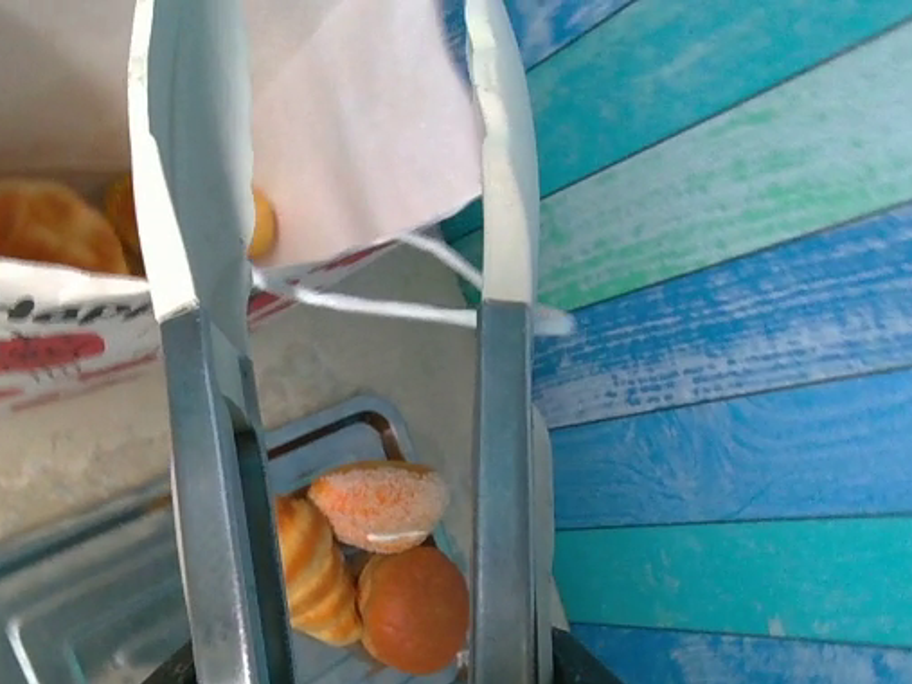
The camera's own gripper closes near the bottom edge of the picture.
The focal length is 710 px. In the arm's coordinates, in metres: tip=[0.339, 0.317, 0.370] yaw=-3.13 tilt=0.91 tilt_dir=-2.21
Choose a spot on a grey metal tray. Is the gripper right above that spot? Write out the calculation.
Grey metal tray: at (42, 629)
Spot straight below the gripper: (379, 668)
Gap right in the picture ≈ 0.037 m, after correcting for the viewing angle (in raw pixels, the point is left of the landing spot)
Gap up in the picture ≈ -0.020 m, after correcting for the viewing angle (in raw pixels, the point is above the landing spot)
Picture right, in the arm's axes = (cos(yaw), sin(yaw)) = (cos(-3.13), sin(-3.13)) = (-1.000, -0.012)
Picture up, in the arm's axes = (-sin(yaw), cos(yaw)) = (0.012, -1.000)
Move = gap right × picture right + gap up × picture up = 0.037 × (-1.000, -0.012) + (-0.020) × (0.012, -1.000) = (-0.037, 0.020) m
Goal = tip + move = (0.339, 0.317) + (-0.037, 0.020) = (0.302, 0.337) m
Distance to move = √((-0.037)² + 0.020²) = 0.042 m
Lined up (within 0.02 m)? 0.042 ≥ 0.02, so no
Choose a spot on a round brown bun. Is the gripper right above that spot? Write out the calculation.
Round brown bun: at (411, 593)
Spot straight below the gripper: (379, 668)
Gap right in the picture ≈ 0.270 m
Gap up in the picture ≈ -0.005 m, after correcting for the viewing angle (in raw pixels, the point is above the landing spot)
Picture right, in the arm's axes = (cos(yaw), sin(yaw)) = (cos(-3.13), sin(-3.13)) = (-1.000, -0.012)
Picture up, in the arm's axes = (-sin(yaw), cos(yaw)) = (0.012, -1.000)
Move = gap right × picture right + gap up × picture up = 0.270 × (-1.000, -0.012) + (-0.005) × (0.012, -1.000) = (-0.270, 0.002) m
Goal = tip + move = (0.339, 0.317) + (-0.270, 0.002) = (0.069, 0.319) m
Distance to move = √((-0.270)² + 0.002²) = 0.270 m
Lined up (within 0.02 m)? 0.270 ≥ 0.02, so no
